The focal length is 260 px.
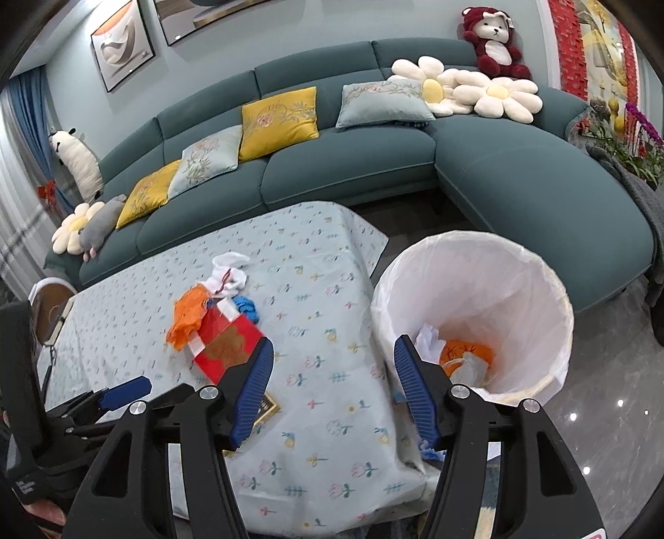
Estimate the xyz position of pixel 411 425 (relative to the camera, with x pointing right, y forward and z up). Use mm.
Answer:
(98, 280, -187)

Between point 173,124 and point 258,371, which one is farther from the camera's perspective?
point 173,124

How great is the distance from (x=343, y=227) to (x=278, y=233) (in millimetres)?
132

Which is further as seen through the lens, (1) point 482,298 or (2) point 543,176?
(2) point 543,176

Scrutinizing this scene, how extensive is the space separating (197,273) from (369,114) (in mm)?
926

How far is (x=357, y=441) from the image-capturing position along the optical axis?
0.21 meters

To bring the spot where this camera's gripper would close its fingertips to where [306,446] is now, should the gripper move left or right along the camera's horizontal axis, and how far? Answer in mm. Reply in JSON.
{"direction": "left", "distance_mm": 29}

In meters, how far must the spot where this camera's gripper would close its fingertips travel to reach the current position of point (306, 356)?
0.18

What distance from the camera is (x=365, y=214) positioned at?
4.018ft

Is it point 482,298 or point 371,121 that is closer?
point 482,298

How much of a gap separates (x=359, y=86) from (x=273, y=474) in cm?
141.3

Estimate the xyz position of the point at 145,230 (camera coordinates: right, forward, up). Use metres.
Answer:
(-0.899, 0.975, 0.233)

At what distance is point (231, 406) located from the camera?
0.07 meters

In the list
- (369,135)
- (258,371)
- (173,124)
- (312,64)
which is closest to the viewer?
(258,371)

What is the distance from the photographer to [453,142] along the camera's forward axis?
29.79 inches

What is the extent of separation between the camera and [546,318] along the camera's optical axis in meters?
0.25

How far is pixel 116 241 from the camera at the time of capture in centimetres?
99.1

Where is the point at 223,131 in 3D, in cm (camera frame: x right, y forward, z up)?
(-59.6, 112.9, 79.7)

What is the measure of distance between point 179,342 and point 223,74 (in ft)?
5.40

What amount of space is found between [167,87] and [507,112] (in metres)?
2.00

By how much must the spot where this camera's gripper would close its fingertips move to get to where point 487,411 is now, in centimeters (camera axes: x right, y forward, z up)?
(4.9, -6.4, -0.6)

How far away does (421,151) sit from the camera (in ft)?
2.77

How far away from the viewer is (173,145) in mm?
1224

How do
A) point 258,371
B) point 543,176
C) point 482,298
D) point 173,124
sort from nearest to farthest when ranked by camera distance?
point 258,371 < point 482,298 < point 543,176 < point 173,124

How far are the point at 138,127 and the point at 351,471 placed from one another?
2121mm

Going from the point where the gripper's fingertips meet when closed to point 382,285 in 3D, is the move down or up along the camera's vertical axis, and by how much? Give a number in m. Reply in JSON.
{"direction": "up", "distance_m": 0.029}

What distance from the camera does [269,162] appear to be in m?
1.02
